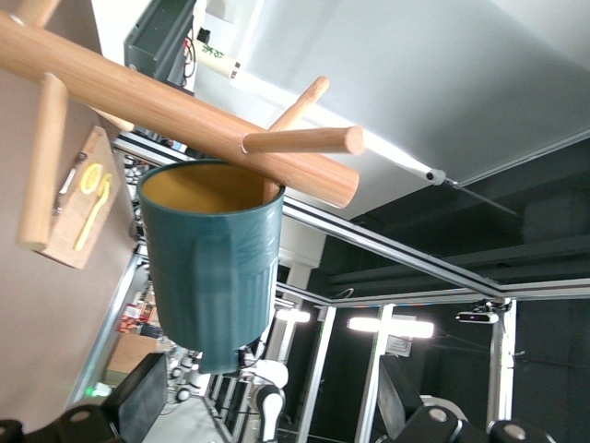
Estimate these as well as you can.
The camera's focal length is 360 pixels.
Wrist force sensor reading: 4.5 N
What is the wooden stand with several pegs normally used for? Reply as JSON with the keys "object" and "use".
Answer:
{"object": "wooden stand with pegs", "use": "hanging mugs or cups"}
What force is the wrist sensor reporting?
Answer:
4.5 N
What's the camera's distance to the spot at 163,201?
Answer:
The distance from the camera to the spot at 163,201 is 196 millimetres.
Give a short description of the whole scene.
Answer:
The view is tilted, showing a workspace framed by metal beams, with dark panels and bright lights behind. A wooden rack with pegs crosses the upper left, with a mug hanging from it. A wooden board with a yellow utensil and a lemon-like slice is at the left, and parts of robotic equipment show along the bottom.
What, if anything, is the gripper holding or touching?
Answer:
Nothing that can be seen.
